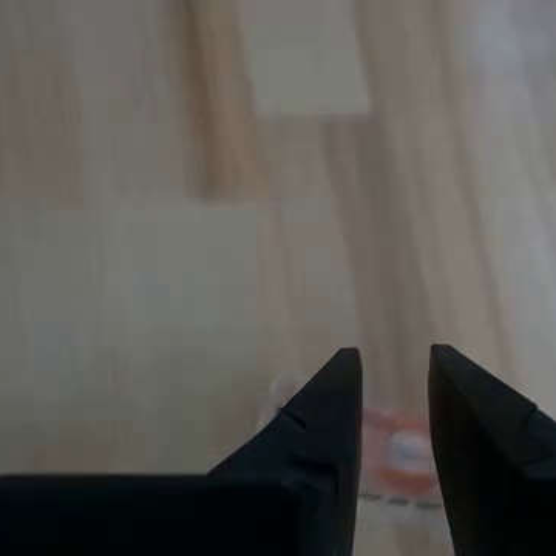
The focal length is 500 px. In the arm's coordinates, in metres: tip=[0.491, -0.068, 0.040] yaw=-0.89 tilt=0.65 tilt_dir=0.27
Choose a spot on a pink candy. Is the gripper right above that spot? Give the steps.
Pink candy: pixel (396, 448)
Where the gripper would land: (327, 374)
Gap right in the picture ≈ 0.022 m
Gap up in the picture ≈ -0.022 m
Picture right, in the arm's axes = (cos(yaw), sin(yaw)) = (cos(-0.89), sin(-0.89)) = (0.629, -0.777)
Picture up, in the arm's axes = (-sin(yaw), cos(yaw)) = (0.777, 0.629)
Move = gap right * picture right + gap up * picture up = 0.022 * (0.629, -0.777) + (-0.022) * (0.777, 0.629) = (-0.003, -0.031) m
Target = tip + move = (0.491, -0.068) + (-0.003, -0.031) = (0.488, -0.099) m
Distance to move = sqrt((-0.003)^2 + (-0.031)^2) = 0.031 m
Lined up (within 0.02 m)? 0.031 >= 0.02, so no
